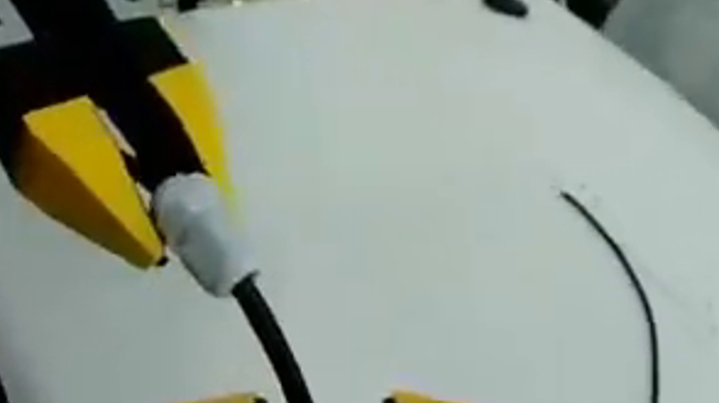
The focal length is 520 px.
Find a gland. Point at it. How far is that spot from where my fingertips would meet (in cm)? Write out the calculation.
Where the fingertips would meet: at (320, 384), depth ≈ 12.5 cm
Gland: at (191, 228), depth ≈ 12.3 cm
Ahead = object depth - fingertip depth = 12.3 - 12.5 = -0.2 cm
Right of the fingertips ≈ -3.2 cm
Down from the fingertips ≈ -4.2 cm
Distance = √(ahead² + right² + down²) = √((-0.2)² + (-3.2)² + (-4.2)²) = 5.3 cm
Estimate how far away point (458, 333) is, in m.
0.380
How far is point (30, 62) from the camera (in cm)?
12.4
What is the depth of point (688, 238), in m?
0.537
